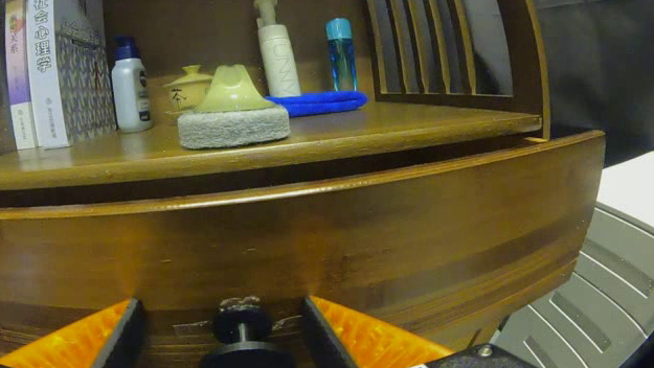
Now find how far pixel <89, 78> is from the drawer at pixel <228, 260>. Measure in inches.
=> Approximately 13.9 inches.
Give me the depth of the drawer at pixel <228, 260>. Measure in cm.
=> Approximately 13.6 centimetres.
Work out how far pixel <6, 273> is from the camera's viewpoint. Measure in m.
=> Approximately 0.105 metres.
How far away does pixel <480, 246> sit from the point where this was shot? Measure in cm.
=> Approximately 17.9 centimetres.
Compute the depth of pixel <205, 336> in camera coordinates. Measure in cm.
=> Approximately 14.3 centimetres.
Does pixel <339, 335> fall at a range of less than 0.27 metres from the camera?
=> Yes.
